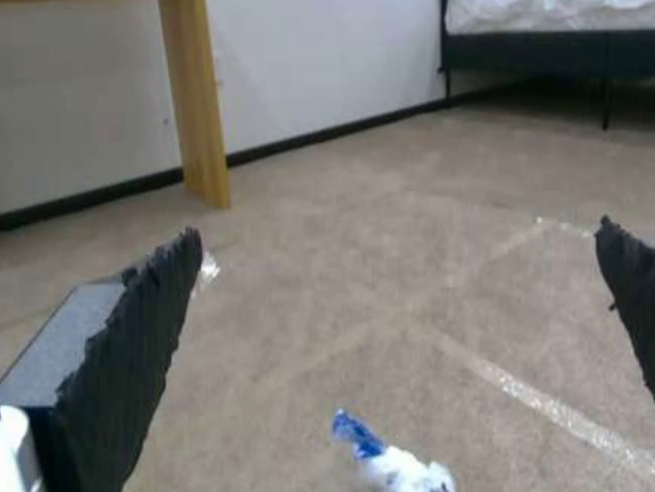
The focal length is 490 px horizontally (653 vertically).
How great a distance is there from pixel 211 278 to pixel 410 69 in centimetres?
181.5

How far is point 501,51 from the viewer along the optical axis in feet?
8.195

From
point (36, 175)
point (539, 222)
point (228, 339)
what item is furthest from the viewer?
point (36, 175)

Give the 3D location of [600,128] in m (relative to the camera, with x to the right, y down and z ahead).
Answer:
(1.232, -0.401, 2.119)

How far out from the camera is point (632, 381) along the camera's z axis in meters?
0.748

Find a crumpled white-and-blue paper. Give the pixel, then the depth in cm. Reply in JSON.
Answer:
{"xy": [402, 482], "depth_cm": 58.9}

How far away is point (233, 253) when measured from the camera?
1387mm

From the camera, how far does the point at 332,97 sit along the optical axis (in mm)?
2435

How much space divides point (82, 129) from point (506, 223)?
1523mm

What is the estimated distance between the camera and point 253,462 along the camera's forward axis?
28.24 inches

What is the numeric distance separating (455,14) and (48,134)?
2039mm

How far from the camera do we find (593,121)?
224.0cm

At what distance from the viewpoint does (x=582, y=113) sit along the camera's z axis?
2.386 meters

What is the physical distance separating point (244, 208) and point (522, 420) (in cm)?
117.8

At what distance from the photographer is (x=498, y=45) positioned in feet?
8.208

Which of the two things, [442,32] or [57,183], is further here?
[442,32]

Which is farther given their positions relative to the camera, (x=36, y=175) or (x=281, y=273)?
(x=36, y=175)

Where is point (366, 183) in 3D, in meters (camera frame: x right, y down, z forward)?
(0.146, -0.176, 1.797)
